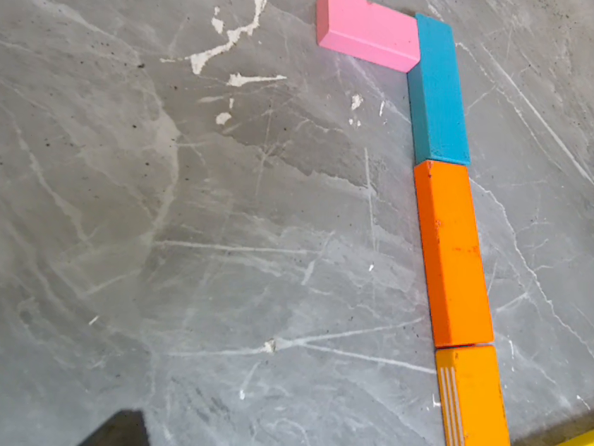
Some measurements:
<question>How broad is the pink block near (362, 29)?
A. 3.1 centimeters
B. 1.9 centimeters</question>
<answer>A.</answer>
